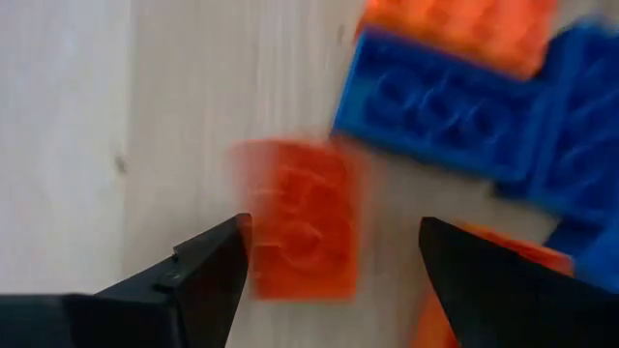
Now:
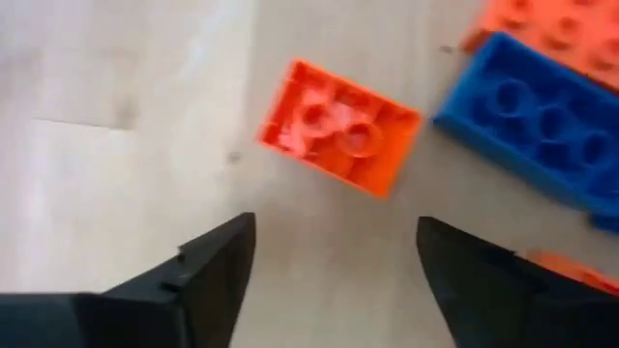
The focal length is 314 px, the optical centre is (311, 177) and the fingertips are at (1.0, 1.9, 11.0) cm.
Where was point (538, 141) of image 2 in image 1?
[433, 127]
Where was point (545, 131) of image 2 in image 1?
[439, 116]
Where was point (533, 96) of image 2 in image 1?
[418, 85]
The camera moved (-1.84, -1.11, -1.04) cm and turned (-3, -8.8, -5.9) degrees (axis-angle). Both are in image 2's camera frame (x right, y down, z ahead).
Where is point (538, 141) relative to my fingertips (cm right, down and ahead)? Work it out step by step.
In image 1: (433, 127)
Lens distortion: small
Without the rotation = (433, 127) rotated by (3, 8.8, 5.9) degrees = (500, 122)
Parallax in x = 500 - 538 = -38 px
Pixels from centre = 500 - 311 = 189 px
Depth = (focal length * move right - pixels from centre * move ahead) / parallax = (314 * (-1.84) - 189 * (-1.04)) / (-38) = (-577.76 - (-196.56)) / (-38) = -381.2 / (-38) = 10.0 cm
Right of the camera = (x - centre x) * depth / focal length = (538 - 311) * 10.0 / 314 = 7.2 cm
Down from the camera = (y - centre y) * depth / focal length = (141 - 177) * 10.0 / 314 = -1.1 cm
Offset = (right, down, depth) - fingertips = (7.2, -1.1, 10.0) - (1.0, 1.9, 11.0) = (6.2, -3.0, -1.0) cm
Between the fingers? no
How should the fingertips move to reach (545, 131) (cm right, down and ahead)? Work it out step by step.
In image 1: (439, 116)
Lens distortion: small
Without the rotation = (439, 116) rotated by (3, 8.8, 5.9) degrees = (509, 110)
Parallax in x = 509 - 545 = -36 px
Pixels from centre = 509 - 311 = 198 px
Depth = (focal length * move right - pixels from centre * move ahead) / parallax = (314 * (-1.84) - 198 * (-1.04)) / (-36) = (-577.76 - (-205.92)) / (-36) = -371.84 / (-36) = 10.3 cm
Right of the camera = (x - centre x) * depth / focal length = (545 - 311) * 10.3 / 314 = 7.7 cm
Down from the camera = (y - centre y) * depth / focal length = (131 - 177) * 10.3 / 314 = -1.5 cm
Offset = (right, down, depth) - fingertips = (7.7, -1.5, 10.3) - (1.0, 1.9, 11.0) = (6.7, -3.4, -0.7) cm
Between the fingers? no
